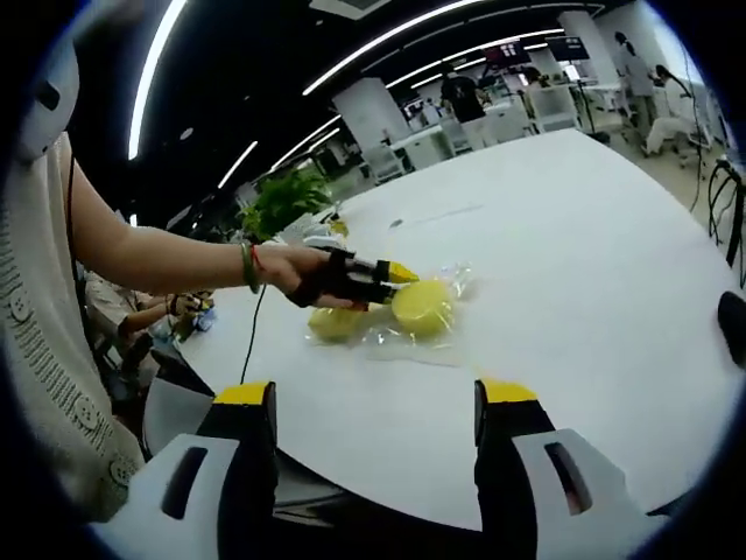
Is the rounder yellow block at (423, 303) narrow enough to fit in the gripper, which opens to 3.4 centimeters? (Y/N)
N
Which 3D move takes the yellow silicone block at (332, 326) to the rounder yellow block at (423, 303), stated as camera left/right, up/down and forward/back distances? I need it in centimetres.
right: 13.1 centimeters, up: 4.6 centimeters and back: 8.3 centimeters
